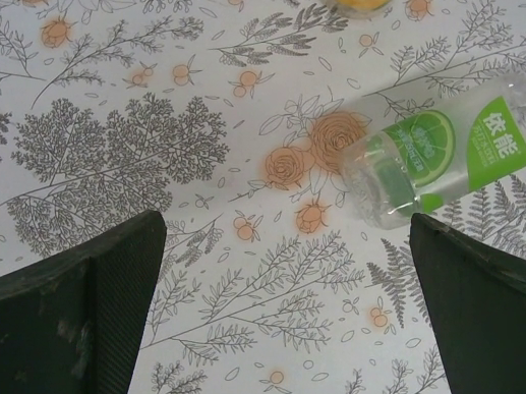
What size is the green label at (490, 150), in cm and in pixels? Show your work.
Actual span ≈ 3.7 cm
Edge pixels: (476, 120), (502, 176)
Span in the image = sqrt((502 - 476)^2 + (176 - 120)^2) = 62 px
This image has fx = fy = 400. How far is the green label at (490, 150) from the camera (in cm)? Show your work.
Depth = focal length * actual span / span in the image = 400 * 3.7 / 62 = 23.9 cm
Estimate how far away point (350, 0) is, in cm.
26.5
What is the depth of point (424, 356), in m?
0.269
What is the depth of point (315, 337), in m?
0.267
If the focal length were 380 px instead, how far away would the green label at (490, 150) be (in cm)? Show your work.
Depth = focal length * actual span / span in the image = 380 * 3.7 / 62 = 22.7 cm
